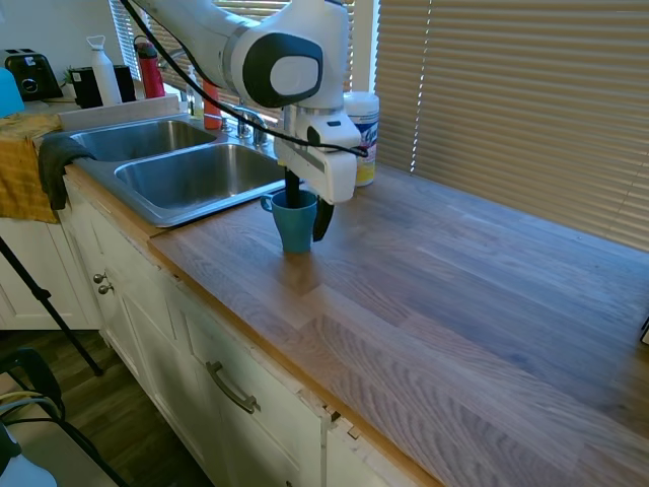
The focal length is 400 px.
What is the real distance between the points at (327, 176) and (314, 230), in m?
0.117
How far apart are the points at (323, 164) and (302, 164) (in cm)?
6.1
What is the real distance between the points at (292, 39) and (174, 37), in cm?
15.8
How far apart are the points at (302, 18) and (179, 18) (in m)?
0.147
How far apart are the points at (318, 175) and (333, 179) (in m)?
0.043
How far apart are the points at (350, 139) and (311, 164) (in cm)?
8.0
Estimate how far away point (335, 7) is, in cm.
48.4
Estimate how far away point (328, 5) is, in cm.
47.7
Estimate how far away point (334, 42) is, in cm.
50.0
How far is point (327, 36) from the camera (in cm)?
49.1
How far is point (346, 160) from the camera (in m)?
0.545
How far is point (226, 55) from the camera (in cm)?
46.5
